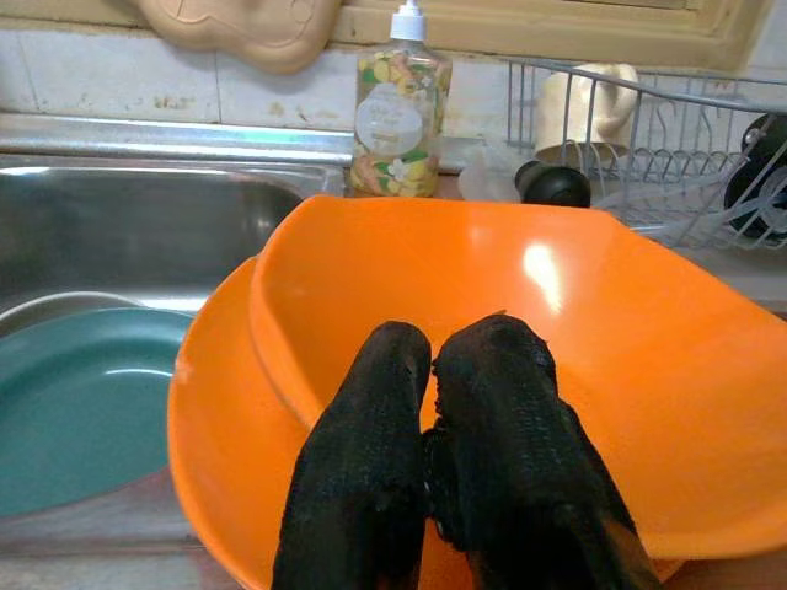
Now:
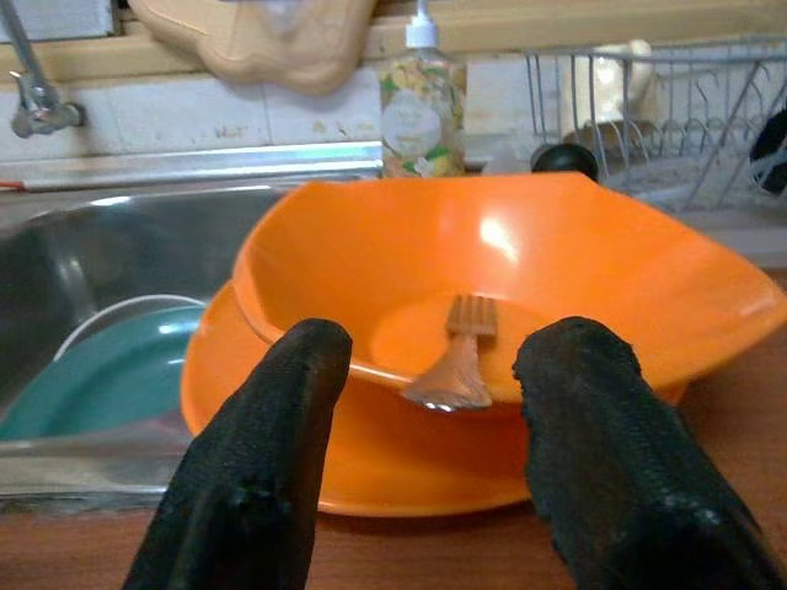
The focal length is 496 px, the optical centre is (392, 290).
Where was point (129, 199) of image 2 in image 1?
[46, 170]
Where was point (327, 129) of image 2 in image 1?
[285, 113]
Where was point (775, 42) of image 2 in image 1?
[726, 81]
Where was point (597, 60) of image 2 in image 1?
[580, 78]
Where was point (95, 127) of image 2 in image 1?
[1, 76]
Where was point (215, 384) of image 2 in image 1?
[214, 451]
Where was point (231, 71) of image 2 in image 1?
[180, 34]
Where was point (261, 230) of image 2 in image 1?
[271, 258]
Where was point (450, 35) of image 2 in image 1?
[428, 28]
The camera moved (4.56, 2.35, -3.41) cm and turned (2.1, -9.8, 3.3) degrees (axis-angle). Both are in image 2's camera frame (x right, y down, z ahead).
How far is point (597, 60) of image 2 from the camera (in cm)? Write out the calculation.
Same point in image 1: (580, 78)
Lens distortion: small
Without the rotation = (580, 78) rotated by (-2.1, 9.8, -3.3) degrees = (667, 69)
Parallax in x = 667 - 597 = 70 px
Pixels from centre = 667 - 392 = 275 px
Depth = (focal length * move right - pixels from centre * move ahead) / parallax = (496 * 4.56 - 275 * (-3.41)) / 70 = (2261.76 - (-937.75)) / 70 = 3199.51 / 70 = 45.7 cm
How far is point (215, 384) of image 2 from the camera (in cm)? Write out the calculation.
Same point in image 1: (214, 451)
Lens distortion: small
Without the rotation = (214, 451) rotated by (-2.1, 9.8, -3.3) degrees = (313, 471)
Parallax in x = 313 - 215 = 98 px
Pixels from centre = 313 - 392 = -79 px
Depth = (focal length * move right - pixels from centre * move ahead) / parallax = (496 * 4.56 - (-79) * (-3.41)) / 98 = (2261.76 - 269.39) / 98 = 1992.37 / 98 = 20.3 cm
